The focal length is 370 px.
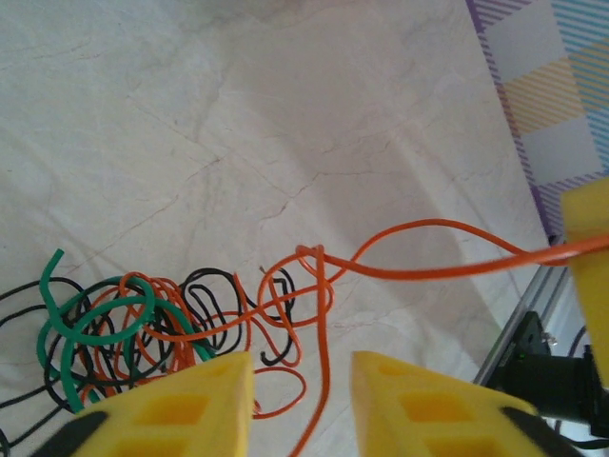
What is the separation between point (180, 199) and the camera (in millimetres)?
205

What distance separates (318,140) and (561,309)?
0.502m

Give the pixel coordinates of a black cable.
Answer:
(210,270)

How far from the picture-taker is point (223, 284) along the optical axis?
0.700 feet

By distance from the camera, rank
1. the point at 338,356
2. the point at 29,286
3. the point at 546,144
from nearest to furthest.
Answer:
the point at 29,286, the point at 338,356, the point at 546,144

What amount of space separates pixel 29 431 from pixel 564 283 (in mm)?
679

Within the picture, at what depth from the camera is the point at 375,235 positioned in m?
0.301

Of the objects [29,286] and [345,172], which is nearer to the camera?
[29,286]

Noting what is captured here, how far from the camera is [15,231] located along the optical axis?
157 millimetres

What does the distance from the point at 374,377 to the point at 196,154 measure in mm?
175

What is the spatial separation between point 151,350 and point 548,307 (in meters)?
0.546

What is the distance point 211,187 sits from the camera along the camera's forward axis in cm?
21.9

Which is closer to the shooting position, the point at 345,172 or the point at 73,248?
the point at 73,248

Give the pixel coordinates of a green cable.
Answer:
(95, 335)

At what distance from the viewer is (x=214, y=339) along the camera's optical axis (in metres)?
0.202

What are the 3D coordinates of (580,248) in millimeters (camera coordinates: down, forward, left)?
(4, 72, -55)

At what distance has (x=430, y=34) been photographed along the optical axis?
0.429m

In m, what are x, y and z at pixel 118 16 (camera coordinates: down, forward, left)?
(-0.115, 0.199, 0.097)

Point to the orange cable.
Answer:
[429,276]

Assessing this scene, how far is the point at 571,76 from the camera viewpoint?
0.529 metres
